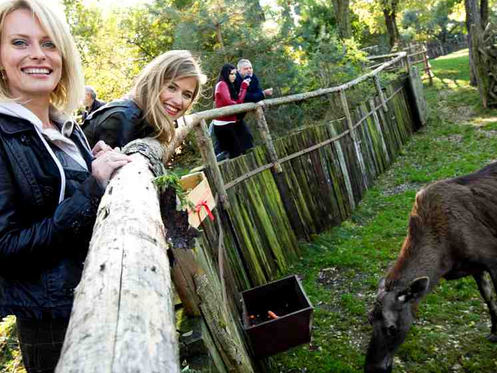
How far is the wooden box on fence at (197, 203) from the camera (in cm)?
312.9
